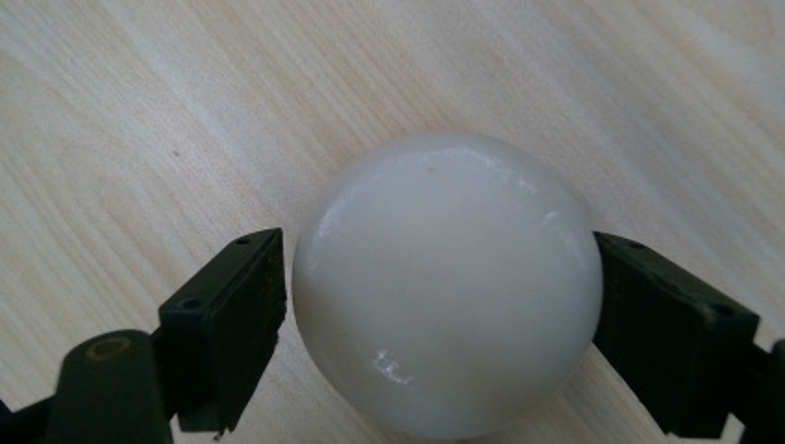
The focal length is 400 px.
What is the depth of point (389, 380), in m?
0.082
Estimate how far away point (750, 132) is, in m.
0.107
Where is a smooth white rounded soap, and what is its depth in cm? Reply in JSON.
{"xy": [448, 276], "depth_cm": 6.9}
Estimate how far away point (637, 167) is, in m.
0.110
